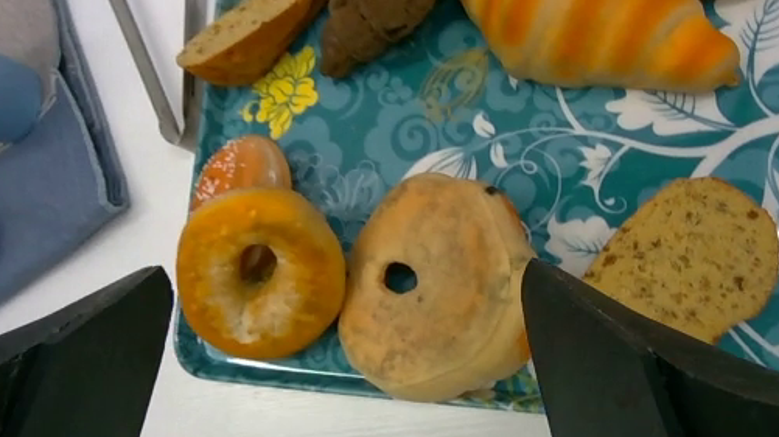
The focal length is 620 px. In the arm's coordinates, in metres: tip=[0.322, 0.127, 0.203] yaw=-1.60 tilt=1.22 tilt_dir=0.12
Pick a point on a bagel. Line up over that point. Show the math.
Bagel: pixel (445, 336)
Where the gripper would land: (466, 331)
Error right in the picture ≈ -0.010 m
Error up in the picture ≈ -0.001 m
Picture right, in the arm's axes = (cos(yaw), sin(yaw)) = (cos(-1.60), sin(-1.60)) = (-0.029, -1.000)
Picture up, in the arm's axes = (-sin(yaw), cos(yaw)) = (1.000, -0.029)
Move = error right × picture right + error up × picture up = -0.010 × (-0.029, -1.000) + (-0.001) × (1.000, -0.029) = (-0.001, 0.010) m
New position = tip + move = (0.322, 0.127) + (-0.001, 0.010) = (0.321, 0.137) m
Distance to move = √((-0.001)² + 0.010²) = 0.010 m
Lined up before moving (within 0.02 m)? 0.010 < 0.02, so yes
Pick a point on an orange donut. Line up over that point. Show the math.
Orange donut: pixel (258, 311)
Where the gripper would land: (466, 331)
Error right in the picture ≈ -0.110 m
Error up in the picture ≈ 0.016 m
Picture right, in the arm's axes = (cos(yaw), sin(yaw)) = (cos(-1.60), sin(-1.60)) = (-0.029, -1.000)
Picture up, in the arm's axes = (-sin(yaw), cos(yaw)) = (1.000, -0.029)
Move = error right × picture right + error up × picture up = -0.110 × (-0.029, -1.000) + 0.016 × (1.000, -0.029) = (0.019, 0.110) m
New position = tip + move = (0.322, 0.127) + (0.019, 0.110) = (0.341, 0.237) m
Distance to move = √(0.019² + 0.110²) = 0.112 m
Lined up before moving (within 0.02 m)? 0.112 ≥ 0.02, so no
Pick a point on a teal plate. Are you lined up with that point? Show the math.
Teal plate: pixel (579, 156)
Where the gripper would land: (466, 331)
Error right in the picture ≈ 0.051 m
Error up in the picture ≈ 0.090 m
Picture right, in the arm's axes = (cos(yaw), sin(yaw)) = (cos(-1.60), sin(-1.60)) = (-0.029, -1.000)
Picture up, in the arm's axes = (-sin(yaw), cos(yaw)) = (1.000, -0.029)
Move = error right × picture right + error up × picture up = 0.051 × (-0.029, -1.000) + 0.090 × (1.000, -0.029) = (0.089, -0.054) m
New position = tip + move = (0.322, 0.127) + (0.089, -0.054) = (0.411, 0.073) m
Distance to move = √(0.089² + (-0.054)²) = 0.104 m
Lined up (within 0.02 m)? 0.104 ≥ 0.02, so no
